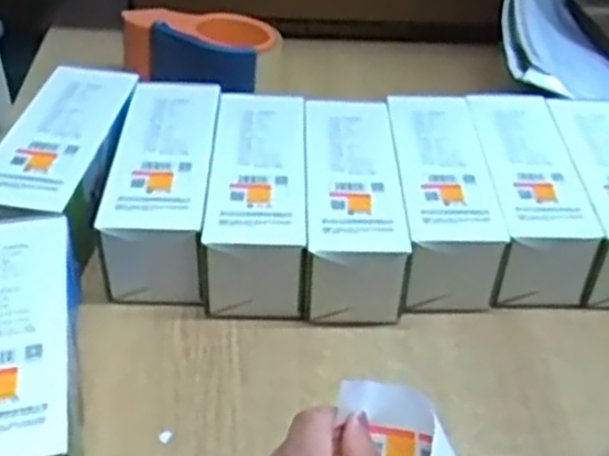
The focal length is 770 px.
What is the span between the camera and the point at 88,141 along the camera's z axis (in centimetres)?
58.2

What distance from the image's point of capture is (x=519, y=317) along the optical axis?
0.57 meters

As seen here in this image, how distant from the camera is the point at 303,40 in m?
0.86

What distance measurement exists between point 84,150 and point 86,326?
0.431 feet

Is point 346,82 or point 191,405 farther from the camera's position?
point 346,82

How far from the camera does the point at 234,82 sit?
2.373 ft

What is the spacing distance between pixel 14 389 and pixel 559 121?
1.515 ft

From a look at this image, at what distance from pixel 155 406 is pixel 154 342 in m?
0.05

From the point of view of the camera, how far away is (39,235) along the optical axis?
49.9cm

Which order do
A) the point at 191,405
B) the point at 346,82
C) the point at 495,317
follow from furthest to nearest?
the point at 346,82 > the point at 495,317 > the point at 191,405

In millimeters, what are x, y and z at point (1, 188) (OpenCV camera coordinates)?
(-202, -26, 532)

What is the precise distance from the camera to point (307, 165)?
0.57m

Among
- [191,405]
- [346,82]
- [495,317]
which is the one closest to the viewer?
[191,405]

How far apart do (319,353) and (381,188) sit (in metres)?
0.12

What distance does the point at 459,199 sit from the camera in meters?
0.55

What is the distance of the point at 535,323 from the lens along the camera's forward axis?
1.846 feet

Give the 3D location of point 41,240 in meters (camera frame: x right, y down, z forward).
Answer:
(-0.164, 0.008, 0.496)

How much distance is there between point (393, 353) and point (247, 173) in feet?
0.54

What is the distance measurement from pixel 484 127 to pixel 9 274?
1.214ft

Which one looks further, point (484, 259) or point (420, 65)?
point (420, 65)

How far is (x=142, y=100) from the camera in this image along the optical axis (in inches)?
24.77

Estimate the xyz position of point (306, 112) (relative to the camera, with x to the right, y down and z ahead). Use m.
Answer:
(0.002, -0.093, 0.625)

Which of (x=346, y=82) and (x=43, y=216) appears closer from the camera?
(x=43, y=216)
